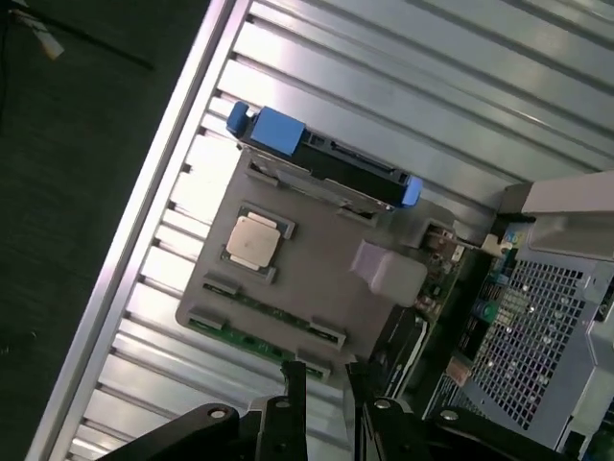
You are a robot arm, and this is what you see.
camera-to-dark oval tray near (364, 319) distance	Not in this picture.
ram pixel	(251, 338)
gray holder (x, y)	(307, 288)
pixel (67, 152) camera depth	1.22 m.
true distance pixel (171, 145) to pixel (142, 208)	0.07 m.
